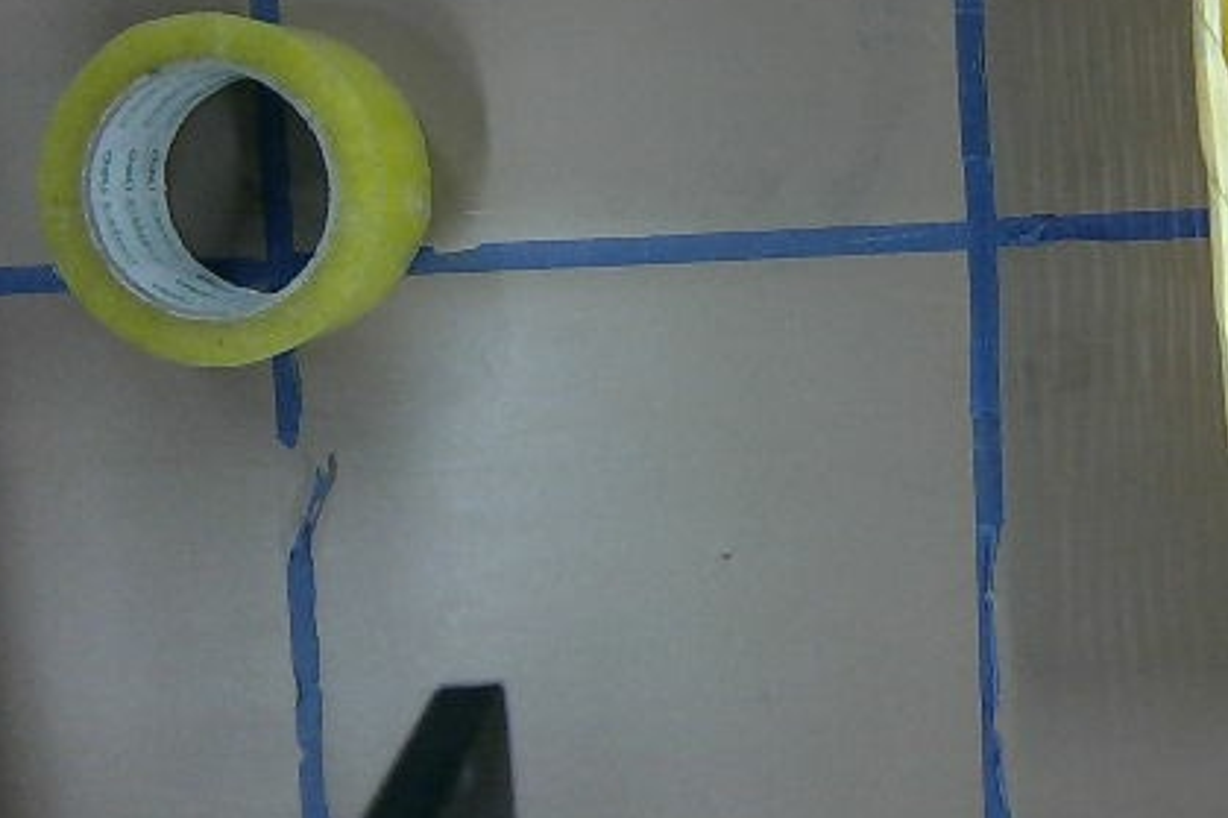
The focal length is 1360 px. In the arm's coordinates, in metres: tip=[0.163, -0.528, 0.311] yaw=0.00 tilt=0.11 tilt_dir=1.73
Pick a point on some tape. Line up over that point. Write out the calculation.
Tape: at (121, 259)
Where the gripper would land: (876, 391)
Offset right in the image ~ -0.239 m
Offset up in the image ~ 0.053 m
Image right, in the arm's axes = (cos(yaw), sin(yaw)) = (cos(0.00), sin(0.00)) = (1.000, 0.000)
Image up, in the arm's axes = (-sin(yaw), cos(yaw)) = (0.000, 1.000)
Move = offset right * image right + offset up * image up = -0.239 * (1.000, 0.000) + 0.053 * (0.000, 1.000) = (-0.239, 0.053) m
Goal = tip + move = (0.163, -0.528) + (-0.239, 0.053) = (-0.076, -0.475) m
Distance to move = sqrt((-0.239)**2 + 0.053**2) = 0.245 m
Lined up to begin with (within 0.02 m)? 0.245 >= 0.02, so no
